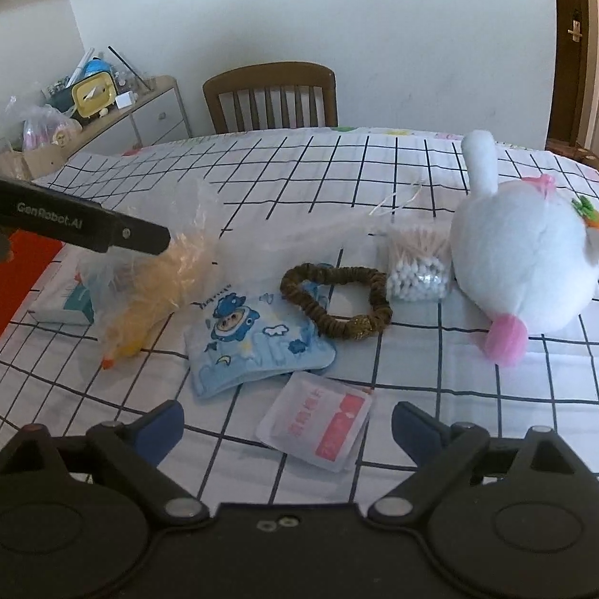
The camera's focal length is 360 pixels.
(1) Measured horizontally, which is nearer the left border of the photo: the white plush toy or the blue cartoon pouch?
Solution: the blue cartoon pouch
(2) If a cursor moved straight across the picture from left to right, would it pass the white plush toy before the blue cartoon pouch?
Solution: no
